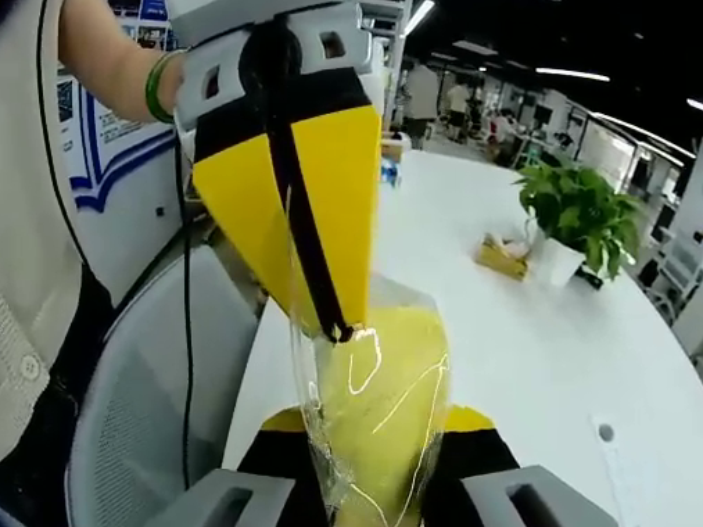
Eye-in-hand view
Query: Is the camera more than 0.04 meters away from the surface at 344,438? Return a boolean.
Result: true
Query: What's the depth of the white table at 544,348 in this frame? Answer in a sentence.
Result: In camera coordinates, the white table at 544,348 has a depth of 0.46 meters.
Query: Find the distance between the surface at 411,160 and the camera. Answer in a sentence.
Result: The surface at 411,160 sits 1.45 meters from the camera.
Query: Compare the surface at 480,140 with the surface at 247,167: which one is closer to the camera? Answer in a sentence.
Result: Between the surface at 247,167 and the surface at 480,140, the nearer to the camera turns out to be the surface at 247,167.
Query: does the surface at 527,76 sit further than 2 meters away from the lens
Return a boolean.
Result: true
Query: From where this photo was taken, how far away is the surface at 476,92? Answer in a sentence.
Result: From the viewpoint of this photo, the surface at 476,92 is 4.85 meters away.
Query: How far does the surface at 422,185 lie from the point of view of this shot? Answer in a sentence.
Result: Relative to the camera, the surface at 422,185 sits at a depth of 1.12 meters.
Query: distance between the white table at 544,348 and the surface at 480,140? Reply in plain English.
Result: Straight-line distance, the white table at 544,348 to the surface at 480,140: 5.65 meters.
